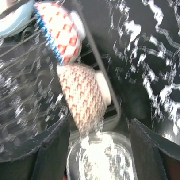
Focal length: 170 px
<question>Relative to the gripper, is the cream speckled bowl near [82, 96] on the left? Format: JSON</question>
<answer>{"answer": true}</answer>
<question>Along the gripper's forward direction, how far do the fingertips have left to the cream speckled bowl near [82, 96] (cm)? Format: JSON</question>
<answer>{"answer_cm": 7.4}</answer>
